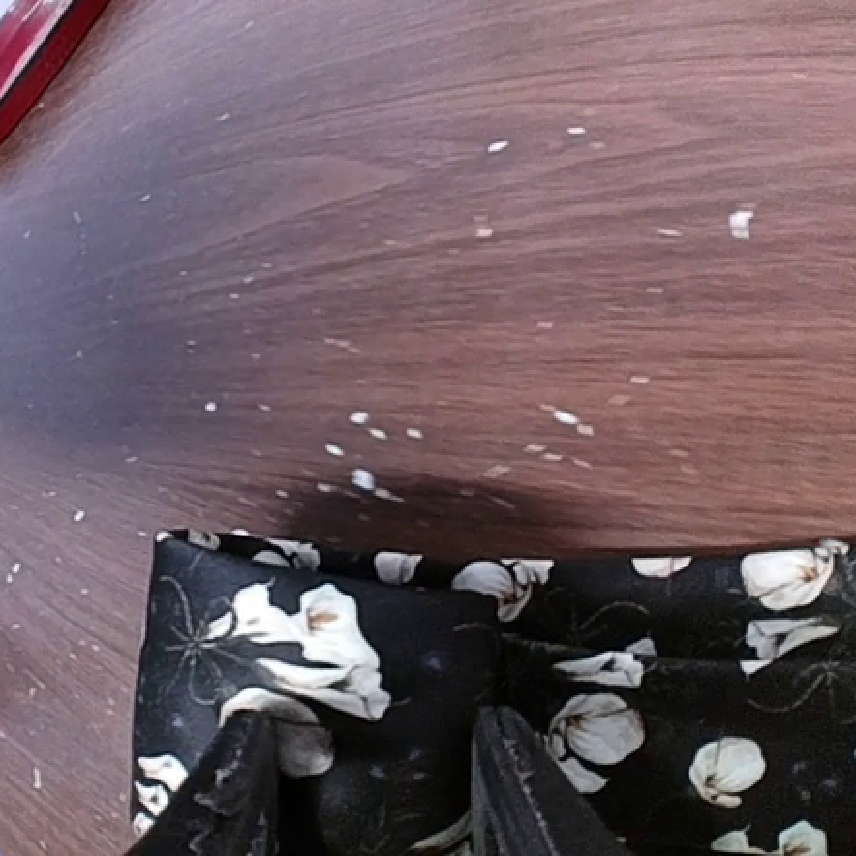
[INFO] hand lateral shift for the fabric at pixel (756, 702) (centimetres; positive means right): +6.1
